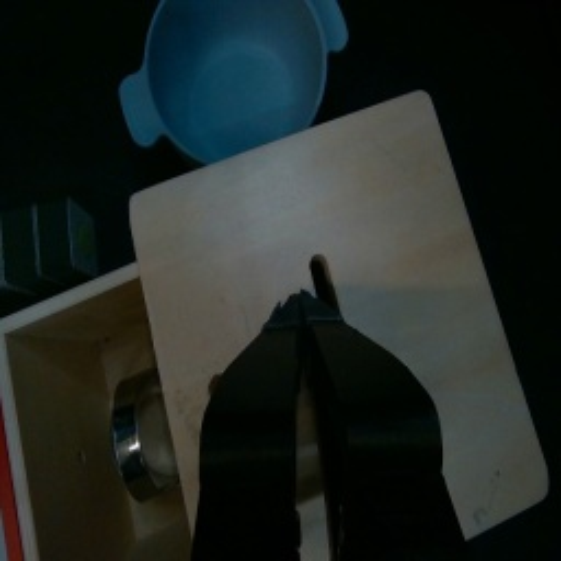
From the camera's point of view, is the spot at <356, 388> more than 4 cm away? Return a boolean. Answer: True
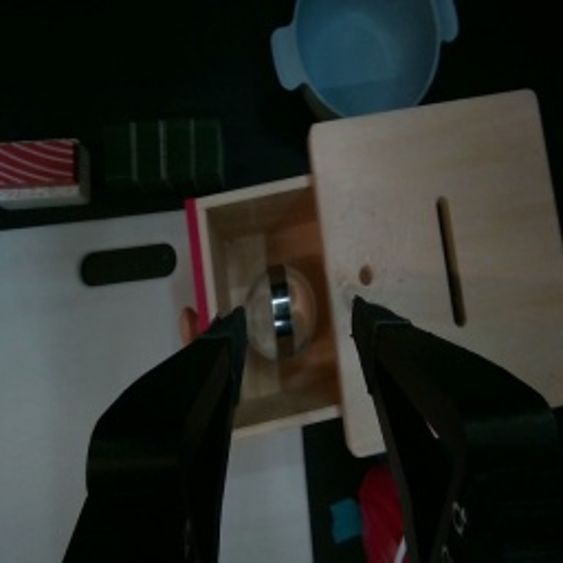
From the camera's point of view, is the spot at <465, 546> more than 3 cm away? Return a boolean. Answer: True
